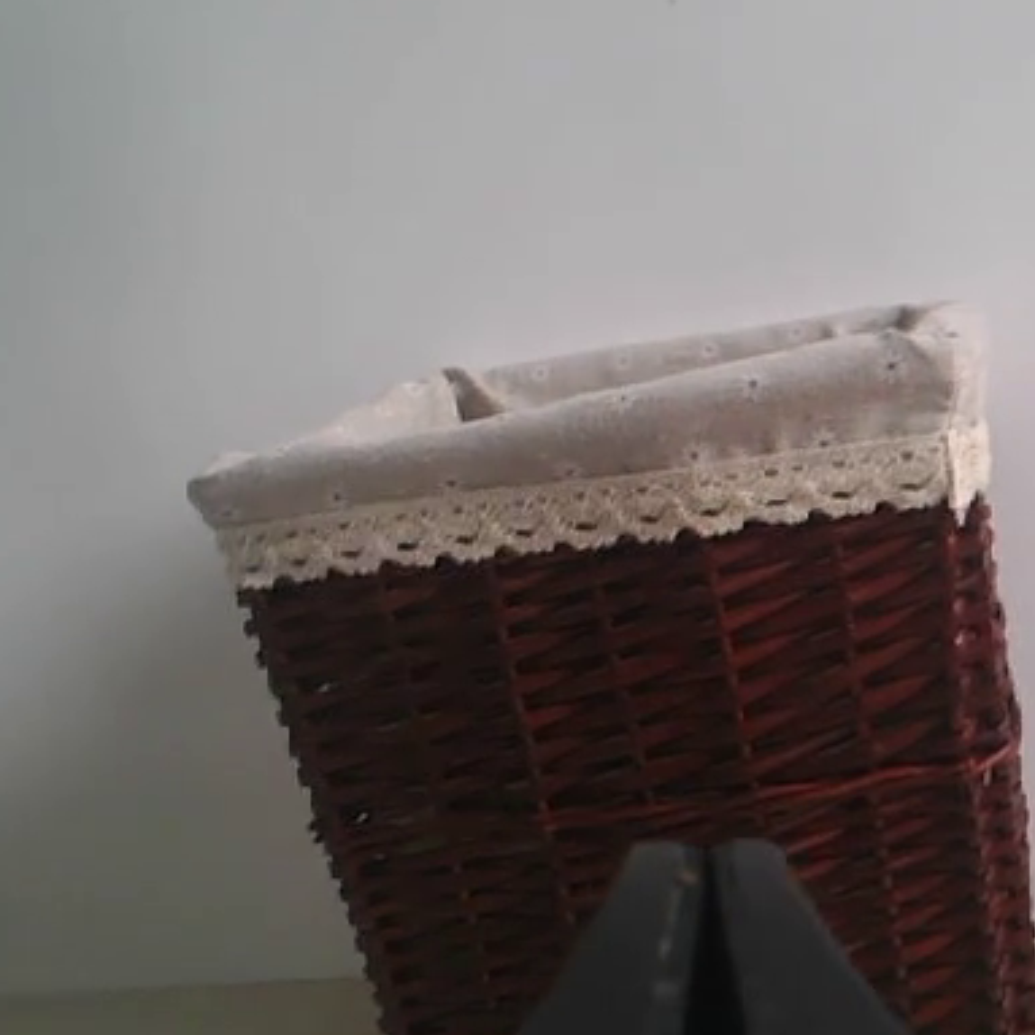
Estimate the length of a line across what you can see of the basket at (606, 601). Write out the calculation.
Actual size ≈ 28.5 cm
Opposite edges: (313, 804), (1017, 728)
Size in pixels = √((1017 - 313)² + (804 - 728)²) = 708 px
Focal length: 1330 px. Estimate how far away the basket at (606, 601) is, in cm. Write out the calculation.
Depth = focal length · actual size / size in pixels = 1330 · 28.5 / 708 = 53.5 cm
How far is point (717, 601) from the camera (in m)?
0.490
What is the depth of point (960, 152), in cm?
65.3
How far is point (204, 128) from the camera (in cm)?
72.6
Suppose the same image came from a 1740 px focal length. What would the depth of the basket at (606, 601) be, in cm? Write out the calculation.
Depth = focal length · actual size / size in pixels = 1740 · 28.5 / 708 = 70.0 cm
